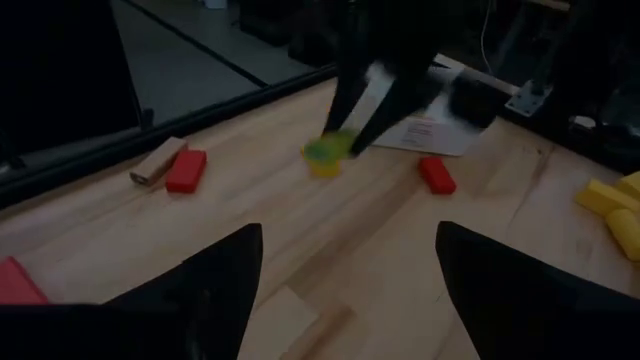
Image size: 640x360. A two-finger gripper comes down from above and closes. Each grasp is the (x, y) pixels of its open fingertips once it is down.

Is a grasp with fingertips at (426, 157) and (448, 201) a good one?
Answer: No

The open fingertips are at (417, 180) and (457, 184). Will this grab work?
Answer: Yes

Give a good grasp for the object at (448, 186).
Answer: [[405, 169], [457, 175]]

